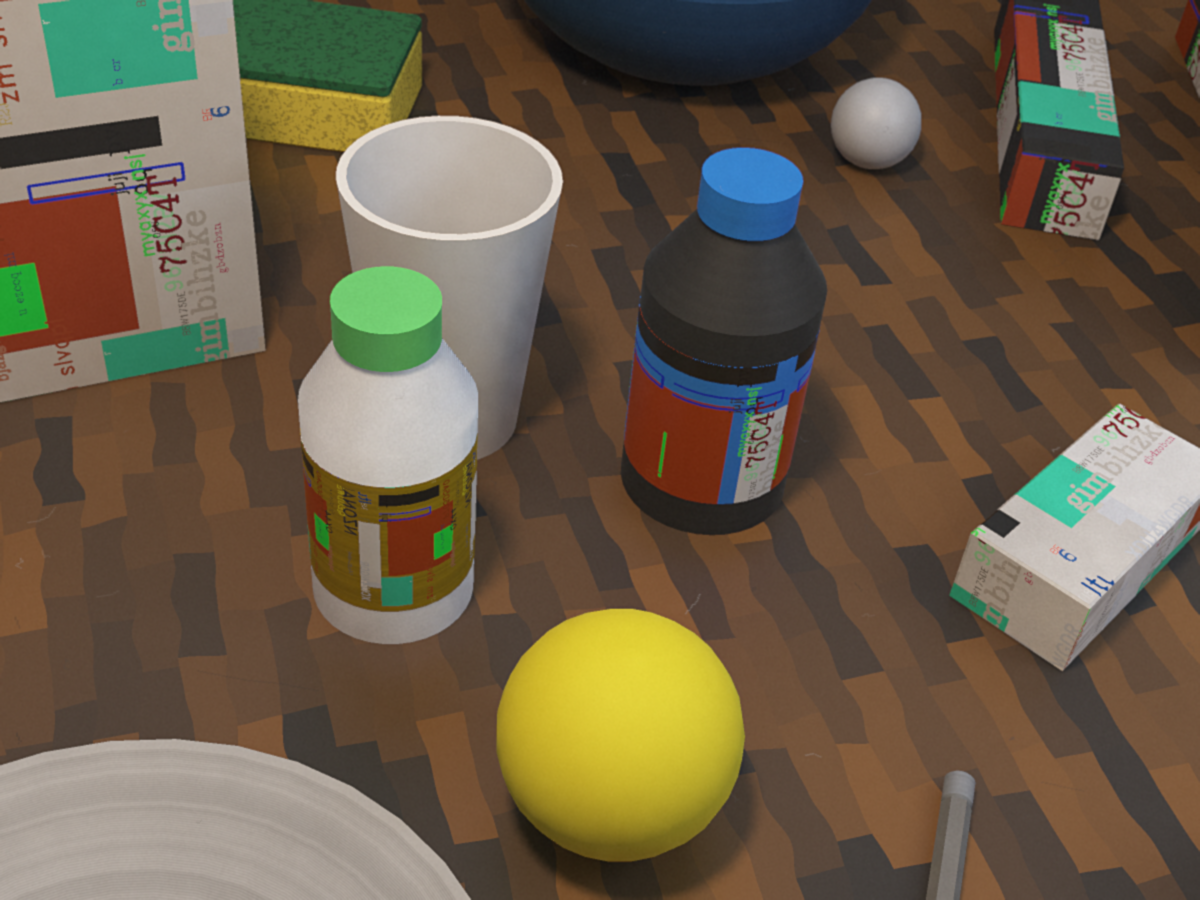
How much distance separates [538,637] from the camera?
18.82 inches

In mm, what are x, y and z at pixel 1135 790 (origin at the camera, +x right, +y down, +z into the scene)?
(158, 101, 452)

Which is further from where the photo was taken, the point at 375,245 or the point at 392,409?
the point at 375,245

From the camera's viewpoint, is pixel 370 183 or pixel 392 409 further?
pixel 370 183

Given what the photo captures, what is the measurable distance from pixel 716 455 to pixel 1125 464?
0.140 m

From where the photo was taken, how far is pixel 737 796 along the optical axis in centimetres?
44.0

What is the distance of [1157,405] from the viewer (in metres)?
0.585

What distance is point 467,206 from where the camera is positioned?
1.718 feet

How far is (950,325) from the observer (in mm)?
613

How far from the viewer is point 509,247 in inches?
18.36

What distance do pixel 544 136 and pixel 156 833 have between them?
0.390 m

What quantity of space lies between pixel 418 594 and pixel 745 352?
12.2 cm

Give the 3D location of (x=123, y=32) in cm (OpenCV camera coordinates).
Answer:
(-14.5, -12.7, 46.7)

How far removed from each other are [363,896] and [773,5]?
0.428m

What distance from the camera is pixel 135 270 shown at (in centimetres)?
52.4

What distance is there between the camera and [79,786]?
0.405 m

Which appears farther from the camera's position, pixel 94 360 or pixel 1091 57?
pixel 1091 57
